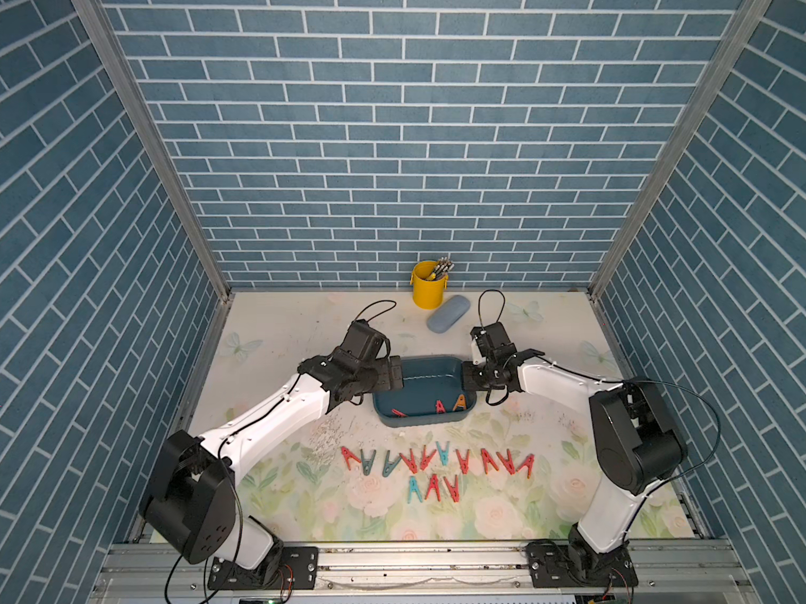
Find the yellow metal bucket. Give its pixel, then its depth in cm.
(428, 290), 114.2 cm
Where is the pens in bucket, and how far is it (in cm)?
(444, 266), 105.9 cm
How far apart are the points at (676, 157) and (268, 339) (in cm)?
112.6
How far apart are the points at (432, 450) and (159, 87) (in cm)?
98.4
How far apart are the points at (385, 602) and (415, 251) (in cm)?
85.4
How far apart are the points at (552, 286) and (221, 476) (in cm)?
113.5
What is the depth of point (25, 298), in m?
0.591
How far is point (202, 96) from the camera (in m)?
0.834
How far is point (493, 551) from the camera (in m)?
0.788
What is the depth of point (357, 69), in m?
0.793
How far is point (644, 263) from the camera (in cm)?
104.2
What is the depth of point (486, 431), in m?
0.940
